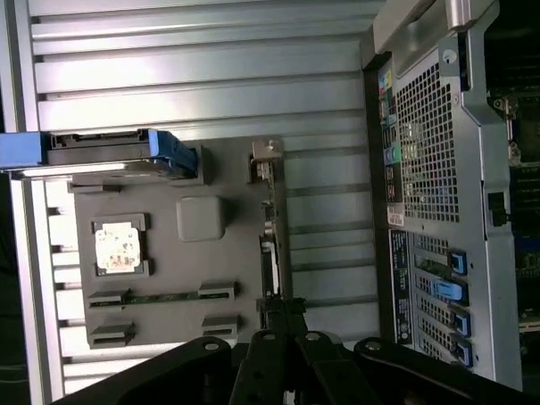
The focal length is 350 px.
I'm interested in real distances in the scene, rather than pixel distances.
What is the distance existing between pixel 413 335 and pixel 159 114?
0.345 m

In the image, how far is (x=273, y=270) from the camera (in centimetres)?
28.8

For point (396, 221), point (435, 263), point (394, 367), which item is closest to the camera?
point (394, 367)

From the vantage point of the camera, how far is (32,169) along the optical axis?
210mm

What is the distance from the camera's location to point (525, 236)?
358mm

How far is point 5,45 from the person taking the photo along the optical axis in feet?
1.173

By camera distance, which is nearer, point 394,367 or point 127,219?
point 394,367

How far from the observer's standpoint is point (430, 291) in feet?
1.042

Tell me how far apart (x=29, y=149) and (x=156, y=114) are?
0.172 metres

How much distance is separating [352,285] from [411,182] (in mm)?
133

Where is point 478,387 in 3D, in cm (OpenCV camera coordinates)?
(4.9, 4.4, 8.2)

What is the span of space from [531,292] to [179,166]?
0.369 meters

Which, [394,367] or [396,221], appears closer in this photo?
[394,367]

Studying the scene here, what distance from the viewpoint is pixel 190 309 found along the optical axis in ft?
1.173

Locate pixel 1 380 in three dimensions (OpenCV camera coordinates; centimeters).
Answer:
(-95.3, 63.2, 121.0)

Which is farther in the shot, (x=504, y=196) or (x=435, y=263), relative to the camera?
(x=435, y=263)

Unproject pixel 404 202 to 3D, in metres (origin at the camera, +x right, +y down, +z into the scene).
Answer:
(0.120, 0.000, 0.314)

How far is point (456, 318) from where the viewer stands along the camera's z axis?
0.794 ft

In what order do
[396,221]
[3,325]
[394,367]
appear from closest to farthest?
[394,367] < [396,221] < [3,325]

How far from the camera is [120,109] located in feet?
1.190

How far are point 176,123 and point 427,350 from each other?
1.097 ft

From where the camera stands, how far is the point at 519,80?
1.164 feet

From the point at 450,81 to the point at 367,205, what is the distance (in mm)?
164
